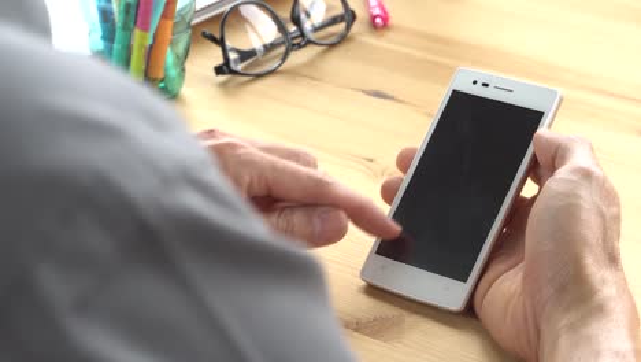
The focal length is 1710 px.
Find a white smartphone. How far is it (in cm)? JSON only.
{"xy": [462, 187], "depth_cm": 90.5}
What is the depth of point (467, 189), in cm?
90.3
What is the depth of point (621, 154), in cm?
99.7
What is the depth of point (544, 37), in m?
1.10
